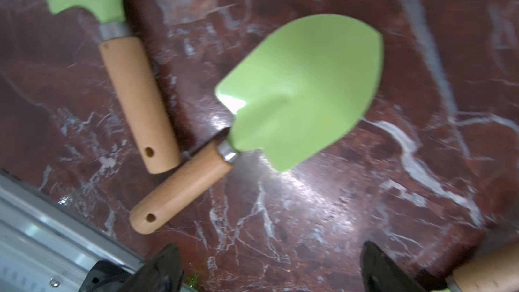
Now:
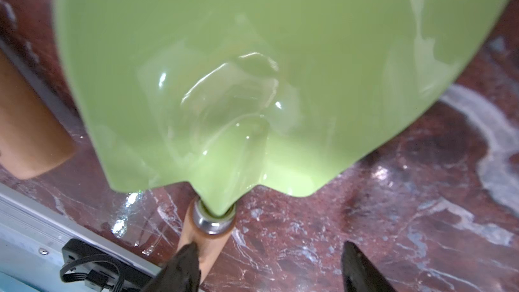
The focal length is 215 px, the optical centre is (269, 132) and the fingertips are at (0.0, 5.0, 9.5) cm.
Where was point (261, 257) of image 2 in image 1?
[283, 246]
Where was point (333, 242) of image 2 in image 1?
[335, 221]
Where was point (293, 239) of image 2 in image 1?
[309, 223]
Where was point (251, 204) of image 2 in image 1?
[285, 196]
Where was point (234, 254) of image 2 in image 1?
[262, 248]
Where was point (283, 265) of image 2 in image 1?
[299, 252]
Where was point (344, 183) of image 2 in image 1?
[342, 175]
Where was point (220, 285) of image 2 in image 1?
[240, 291]
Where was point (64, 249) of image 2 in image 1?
[93, 270]
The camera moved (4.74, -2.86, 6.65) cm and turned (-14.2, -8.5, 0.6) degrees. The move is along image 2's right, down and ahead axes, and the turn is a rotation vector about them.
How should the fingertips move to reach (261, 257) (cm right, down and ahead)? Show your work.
In image 1: (283, 246)
Lens distortion: small
With the camera's turn undone = (283, 246) rotated by (14.2, 8.5, -0.6) degrees = (314, 186)
Parallax in y = 186 − 257 = -71 px
Pixels from centre = 186 − 132 = 54 px
Depth = (focal length × move down − pixels from centre × move ahead) / parallax = (215 × (-2.86) − 54 × 6.65) / (-71) = (-614.9 − 359.1) / (-71) = -974 / (-71) = 13.7 cm
Right of the camera ≈ -0.5 cm
Down from the camera ≈ 7.4 cm
From the fingertips = (right, down, depth) − fingertips = (-0.5, 7.4, 13.7) − (0.0, 5.0, 9.5) = (-0.5, 2.4, 4.2) cm
If I closed now, would that point be between the fingertips? no
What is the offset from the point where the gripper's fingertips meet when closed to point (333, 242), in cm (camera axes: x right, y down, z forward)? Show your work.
In image 1: (335, 221)
Lens distortion: small
With the camera's turn undone = (335, 221) rotated by (14.2, 8.5, -0.6) degrees = (367, 166)
Parallax in y = 166 − 242 = -76 px
Pixels from centre = 166 − 132 = 34 px
Depth = (focal length × move down − pixels from centre × move ahead) / parallax = (215 × (-2.86) − 34 × 6.65) / (-76) = (-614.9 − 226.1) / (-76) = -841 / (-76) = 11.1 cm
Right of the camera ≈ 3.3 cm
Down from the camera ≈ 5.3 cm
From the fingertips = (right, down, depth) − fingertips = (3.3, 5.3, 11.1) − (0.0, 5.0, 9.5) = (3.3, 0.3, 1.6) cm
If I closed now, would that point be between the fingertips? maybe
